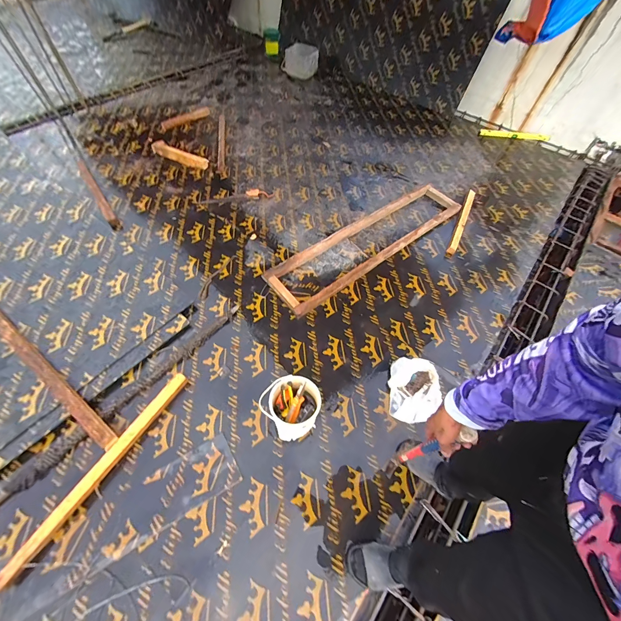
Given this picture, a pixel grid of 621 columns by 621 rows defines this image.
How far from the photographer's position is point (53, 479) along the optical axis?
1.02m

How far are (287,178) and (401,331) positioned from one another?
54.66 inches

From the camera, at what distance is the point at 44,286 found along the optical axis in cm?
142.5

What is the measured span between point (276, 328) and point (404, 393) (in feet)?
2.12

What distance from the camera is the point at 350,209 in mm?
1932

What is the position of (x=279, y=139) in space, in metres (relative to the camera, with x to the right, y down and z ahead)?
(-0.264, -1.437, 2.414)

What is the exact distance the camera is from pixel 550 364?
1.099 feet

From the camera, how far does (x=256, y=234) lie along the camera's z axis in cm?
174.1

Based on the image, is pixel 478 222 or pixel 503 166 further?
pixel 503 166

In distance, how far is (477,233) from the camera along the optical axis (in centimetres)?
184.1

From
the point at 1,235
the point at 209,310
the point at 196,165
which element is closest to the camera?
the point at 209,310

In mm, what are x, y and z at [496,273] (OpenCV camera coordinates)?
(1080, -217, 1672)

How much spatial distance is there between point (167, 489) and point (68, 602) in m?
0.35

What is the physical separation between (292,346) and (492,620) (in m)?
1.01

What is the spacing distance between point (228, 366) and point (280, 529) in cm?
63.1

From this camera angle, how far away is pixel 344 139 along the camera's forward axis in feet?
8.13

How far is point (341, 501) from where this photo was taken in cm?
102.5

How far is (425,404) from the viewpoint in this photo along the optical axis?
119.4 centimetres

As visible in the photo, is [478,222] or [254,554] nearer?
[254,554]

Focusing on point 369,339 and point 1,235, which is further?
point 1,235

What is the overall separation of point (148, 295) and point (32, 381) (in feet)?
1.79

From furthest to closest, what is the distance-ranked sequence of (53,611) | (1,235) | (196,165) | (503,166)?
(503,166), (196,165), (1,235), (53,611)

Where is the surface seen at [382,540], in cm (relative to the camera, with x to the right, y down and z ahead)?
(24.3, 77.1, 96.6)
